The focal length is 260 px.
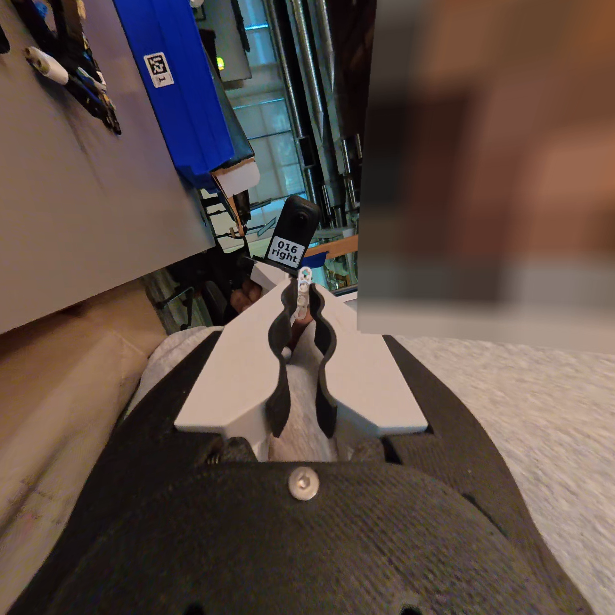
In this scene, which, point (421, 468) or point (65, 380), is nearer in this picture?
point (421, 468)

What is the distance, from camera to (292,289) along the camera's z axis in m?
0.125

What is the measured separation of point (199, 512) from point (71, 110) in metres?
0.227

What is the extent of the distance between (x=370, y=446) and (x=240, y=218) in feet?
5.897

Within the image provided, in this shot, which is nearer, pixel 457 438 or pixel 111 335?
pixel 457 438

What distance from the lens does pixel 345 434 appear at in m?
0.072

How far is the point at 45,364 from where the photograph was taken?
0.120 metres

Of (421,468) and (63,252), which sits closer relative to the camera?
(421,468)

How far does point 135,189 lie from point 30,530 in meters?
0.224

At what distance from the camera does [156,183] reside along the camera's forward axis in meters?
0.290

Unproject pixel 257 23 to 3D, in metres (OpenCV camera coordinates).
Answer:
(-0.928, -5.294, 4.805)

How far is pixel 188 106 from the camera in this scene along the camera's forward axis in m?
0.411

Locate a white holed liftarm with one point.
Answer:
[302,294]

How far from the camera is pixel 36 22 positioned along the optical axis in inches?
5.40

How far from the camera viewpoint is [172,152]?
16.79 inches

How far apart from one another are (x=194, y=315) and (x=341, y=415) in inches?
115.48

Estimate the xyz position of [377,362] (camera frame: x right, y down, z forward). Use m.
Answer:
(0.022, 0.018, 0.083)

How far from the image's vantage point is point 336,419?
0.234 ft
